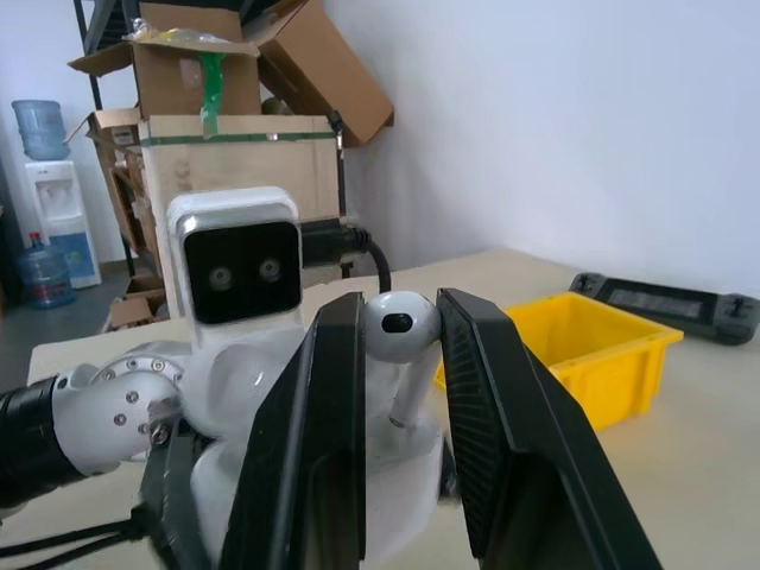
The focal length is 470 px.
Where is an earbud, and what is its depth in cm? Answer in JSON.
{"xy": [401, 321], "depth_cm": 9.6}
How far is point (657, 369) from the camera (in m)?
0.401
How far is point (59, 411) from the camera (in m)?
0.226
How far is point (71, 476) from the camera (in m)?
0.232
